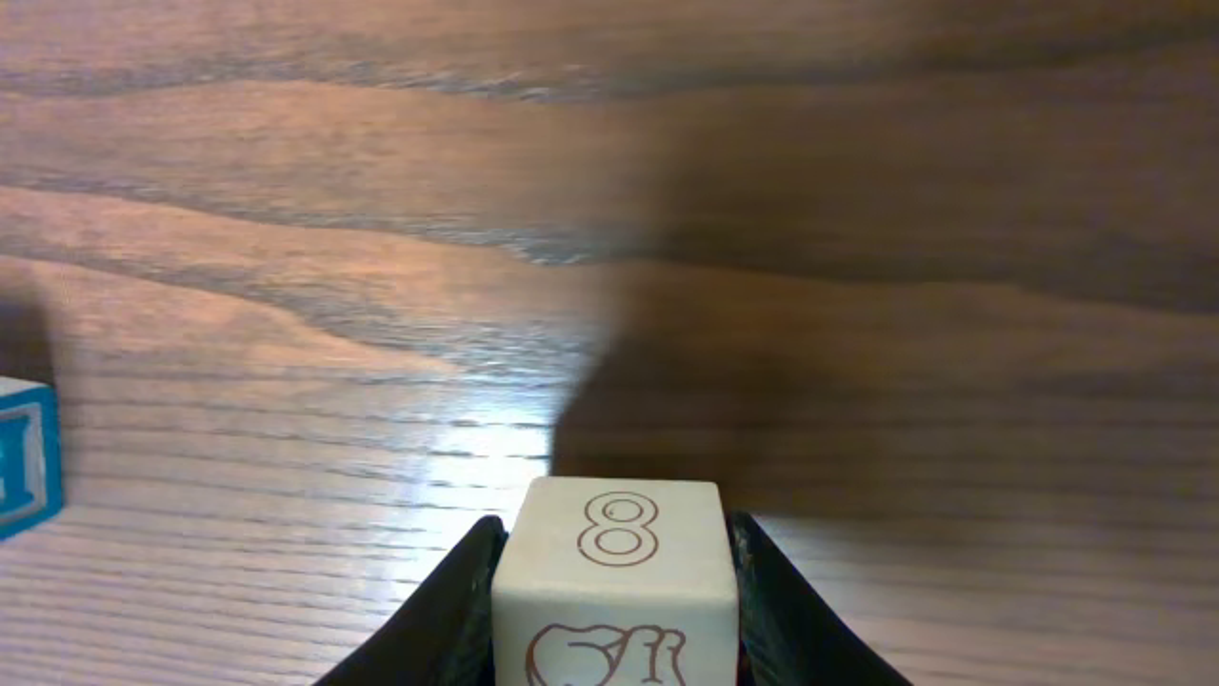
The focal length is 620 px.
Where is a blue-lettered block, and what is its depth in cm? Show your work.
Location: (40, 488)
Edges: (31, 382), (31, 524)
Span in pixels = 524 - 382 = 142 px
Real span: about 3.0 cm
Depth = focal length * real span / span in pixels = 620 * 3.0 / 142 = 13.1 cm
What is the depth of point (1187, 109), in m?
0.084
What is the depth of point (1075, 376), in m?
0.092
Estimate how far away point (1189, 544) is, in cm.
9.3
